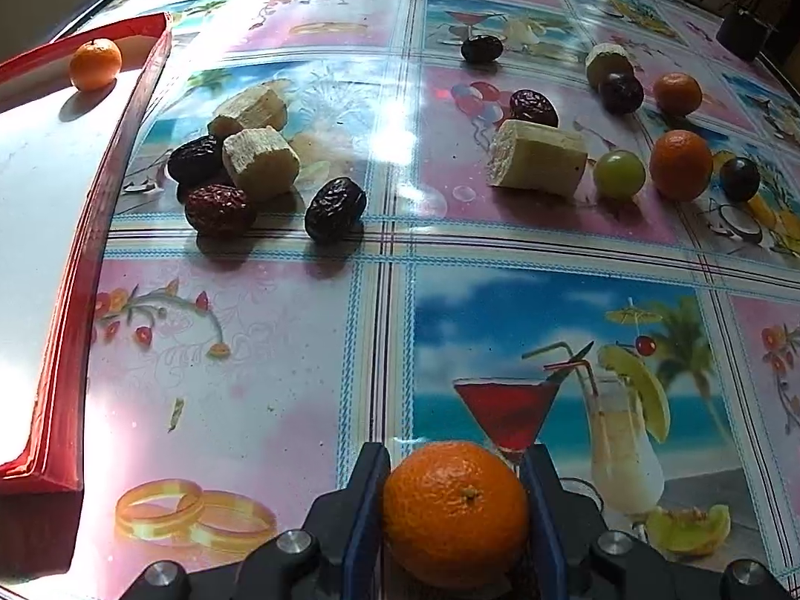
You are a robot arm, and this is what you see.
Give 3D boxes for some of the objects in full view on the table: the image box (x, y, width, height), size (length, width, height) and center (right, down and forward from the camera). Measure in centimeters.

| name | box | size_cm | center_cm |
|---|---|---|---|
| dried red date | [184, 184, 72, 54] | [2.8, 1.6, 1.8] | [-6.9, -3.3, 16.6] |

